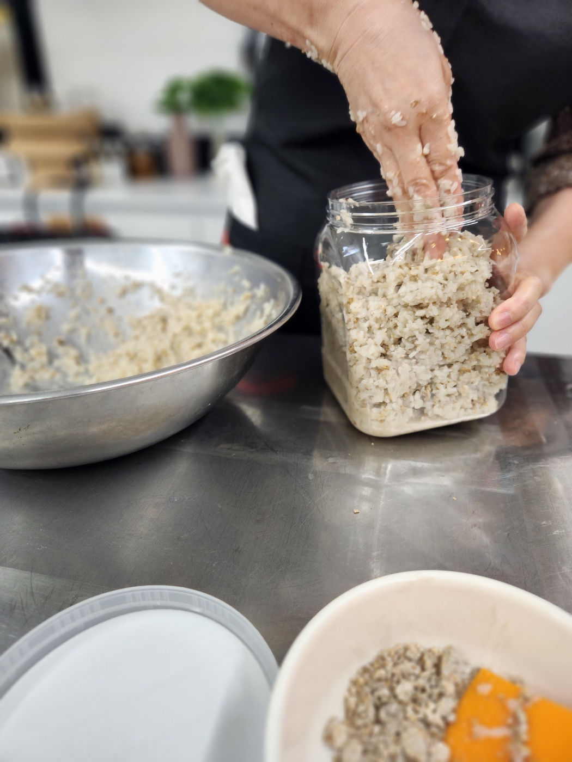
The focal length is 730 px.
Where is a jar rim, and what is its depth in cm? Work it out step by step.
Pixel: (390, 213)
Edges: (327, 210), (492, 201)
Span in the image = √((492 − 327)² + (210 − 201)²) = 165 px
Actual span ≈ 12.0 cm
Depth = focal length × actual span ÷ span in the image = 730 × 12.0 ÷ 165 = 53.1 cm
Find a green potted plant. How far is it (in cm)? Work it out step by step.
Pixel: (178, 127)
Edges: (175, 78), (182, 176)
Span in the image = √((182 − 175)² + (176 − 78)²) = 98 px
Actual span ≈ 24.5 cm
Depth = focal length × actual span ÷ span in the image = 730 × 24.5 ÷ 98 = 182.5 cm
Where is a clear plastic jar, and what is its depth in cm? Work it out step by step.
Pixel: (412, 308)
Edges: (407, 431), (417, 214)
Span in the image = √((417 − 407)² + (431 − 214)²) = 217 px
Actual span ≈ 15.8 cm
Depth = focal length × actual span ÷ span in the image = 730 × 15.8 ÷ 217 = 53.2 cm
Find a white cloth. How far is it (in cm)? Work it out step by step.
Pixel: (236, 183)
Edges: (225, 143), (251, 229)
Span in the image = √((251 − 225)² + (229 − 143)²) = 90 px
Actual span ≈ 10.2 cm
Depth = focal length × actual span ÷ span in the image = 730 × 10.2 ÷ 90 = 82.7 cm
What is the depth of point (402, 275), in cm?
50.7
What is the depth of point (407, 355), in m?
0.522
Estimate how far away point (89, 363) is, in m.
0.760
